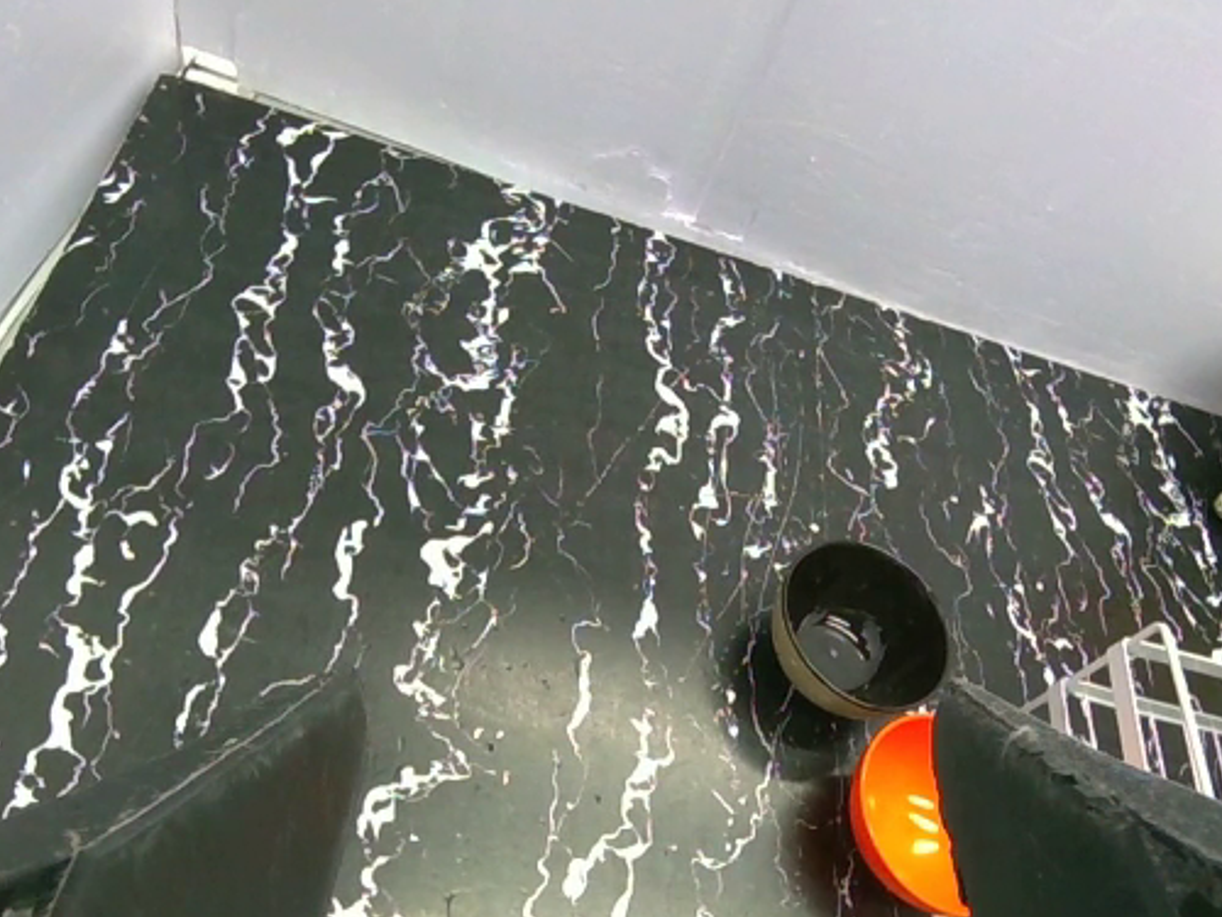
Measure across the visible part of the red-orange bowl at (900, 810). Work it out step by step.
Real size ≈ 9.7 cm
Edge pixels: (884, 726), (917, 909)
Size in the image = √((917 − 884)² + (909 − 726)²) = 186 px
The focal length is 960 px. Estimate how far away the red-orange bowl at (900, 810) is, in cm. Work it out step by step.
Depth = focal length × real size ÷ size in the image = 960 × 9.7 ÷ 186 = 50.1 cm
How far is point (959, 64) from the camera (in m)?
0.67
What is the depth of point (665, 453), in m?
0.65
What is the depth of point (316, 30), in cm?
66.7
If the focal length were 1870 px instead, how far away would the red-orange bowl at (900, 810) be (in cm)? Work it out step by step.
Depth = focal length × real size ÷ size in the image = 1870 × 9.7 ÷ 186 = 97.5 cm
